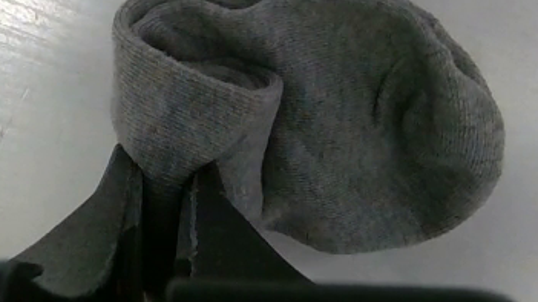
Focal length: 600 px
Prompt: from the fingertips, is the grey sock at (x=339, y=109) under 2.2 centimetres away
Answer yes or no.
Response: no

